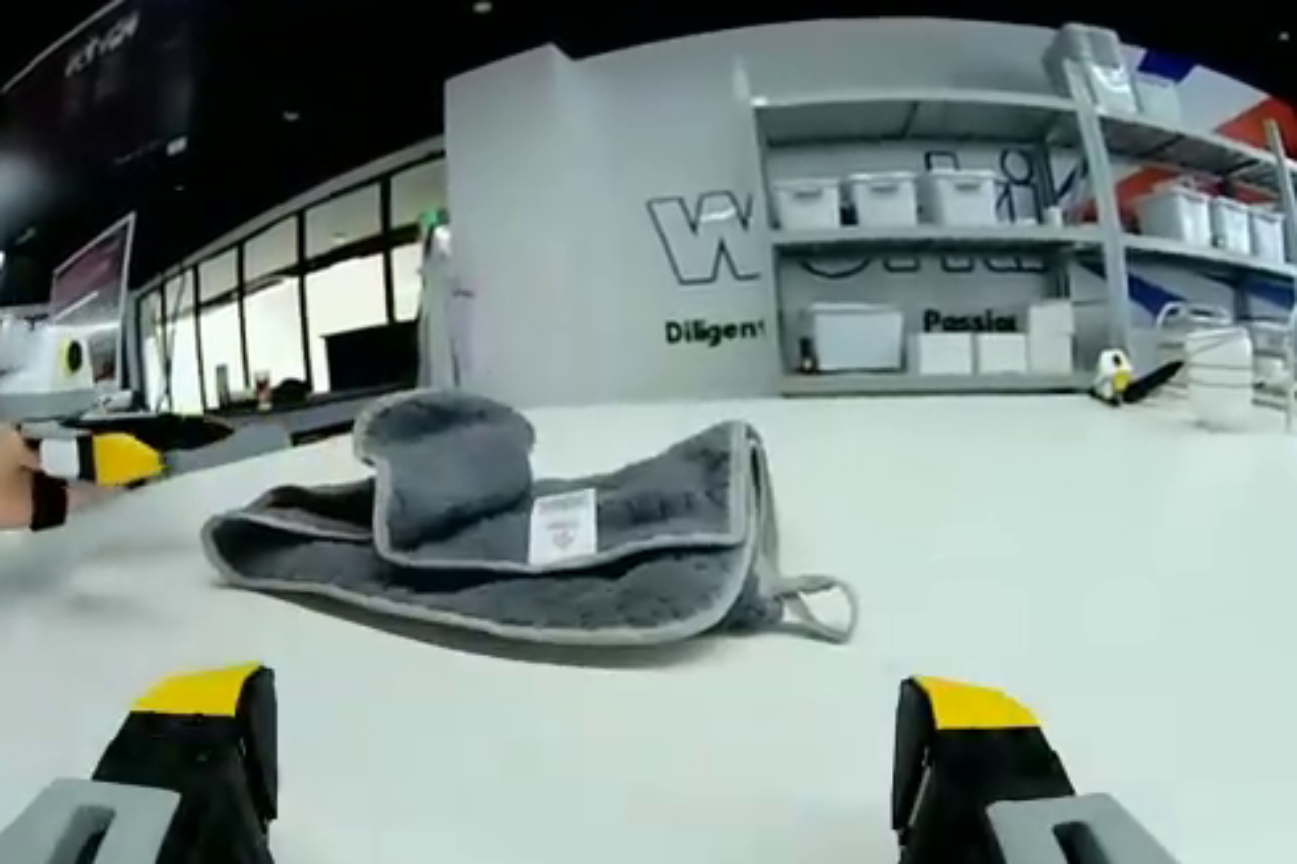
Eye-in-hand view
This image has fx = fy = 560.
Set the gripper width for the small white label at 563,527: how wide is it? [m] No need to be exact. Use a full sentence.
The small white label at 563,527 is approximately 0.03 m in width.

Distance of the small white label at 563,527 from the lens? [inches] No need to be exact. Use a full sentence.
The small white label at 563,527 lies at roughly 10 in from the camera.

